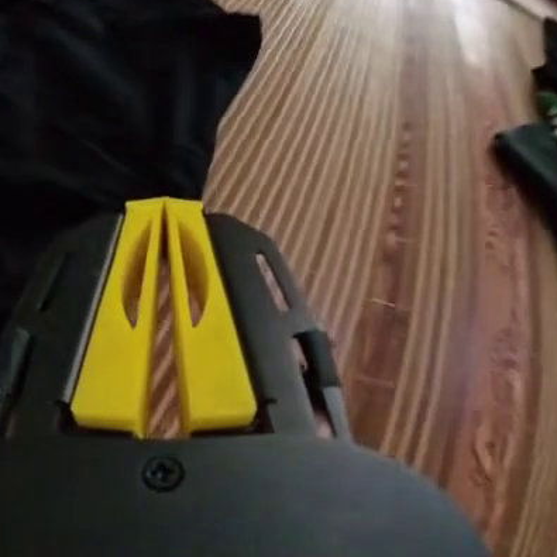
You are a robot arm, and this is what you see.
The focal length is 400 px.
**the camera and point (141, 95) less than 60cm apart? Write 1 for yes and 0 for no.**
1

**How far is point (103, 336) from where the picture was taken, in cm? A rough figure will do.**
7cm

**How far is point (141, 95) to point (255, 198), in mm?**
133mm

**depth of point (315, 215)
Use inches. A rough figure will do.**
12in

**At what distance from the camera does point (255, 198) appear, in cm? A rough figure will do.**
30cm

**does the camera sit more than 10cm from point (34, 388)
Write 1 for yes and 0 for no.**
0

